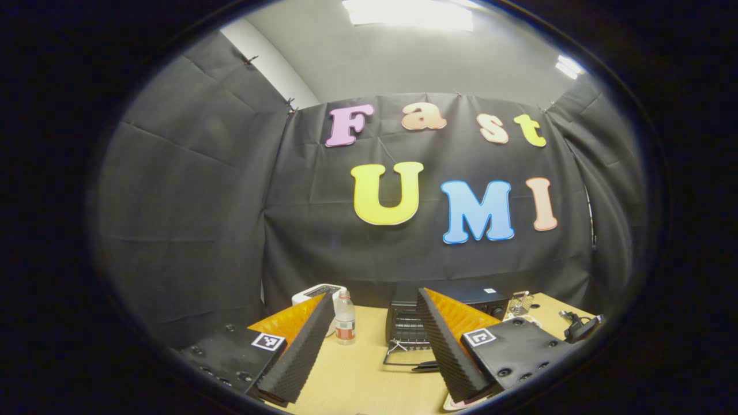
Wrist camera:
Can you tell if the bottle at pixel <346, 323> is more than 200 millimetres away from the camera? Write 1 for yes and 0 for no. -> 1
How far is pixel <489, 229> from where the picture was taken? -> 719 millimetres
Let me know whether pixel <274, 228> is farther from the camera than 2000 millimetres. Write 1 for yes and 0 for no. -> 0
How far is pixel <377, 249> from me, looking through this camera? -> 819 millimetres
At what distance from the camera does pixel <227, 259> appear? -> 620 millimetres
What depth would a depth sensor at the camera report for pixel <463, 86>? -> 1579 millimetres
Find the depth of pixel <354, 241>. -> 846 millimetres
